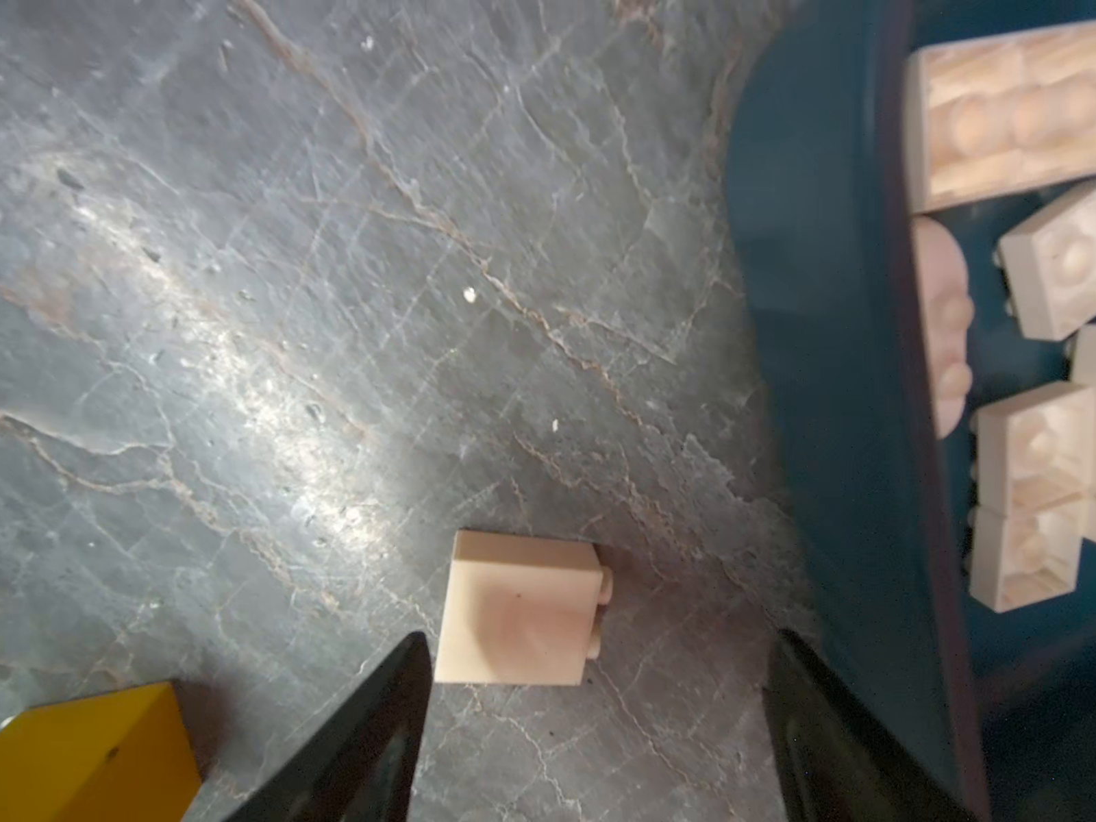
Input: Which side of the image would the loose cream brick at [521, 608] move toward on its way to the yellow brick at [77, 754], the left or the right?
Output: Left
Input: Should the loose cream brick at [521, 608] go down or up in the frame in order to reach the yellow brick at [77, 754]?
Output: Down
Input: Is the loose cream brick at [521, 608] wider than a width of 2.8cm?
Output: Yes
